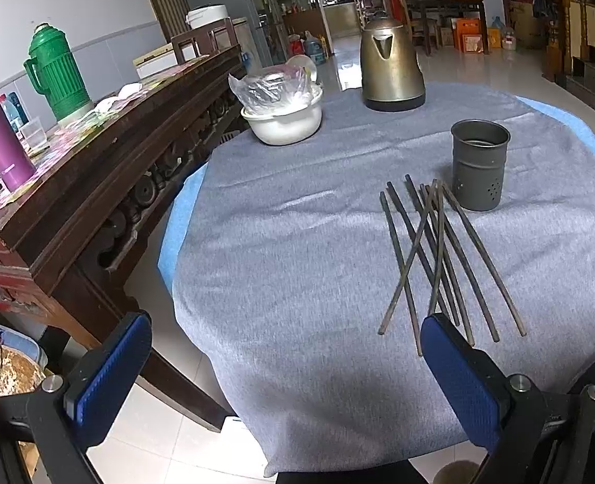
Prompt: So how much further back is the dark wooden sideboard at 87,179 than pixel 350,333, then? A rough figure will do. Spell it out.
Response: nine centimetres

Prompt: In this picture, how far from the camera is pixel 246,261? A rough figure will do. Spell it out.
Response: forty-two centimetres

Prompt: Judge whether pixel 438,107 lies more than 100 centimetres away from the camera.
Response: no

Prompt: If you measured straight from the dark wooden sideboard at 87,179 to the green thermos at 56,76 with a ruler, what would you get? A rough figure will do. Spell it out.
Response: fifty-three centimetres

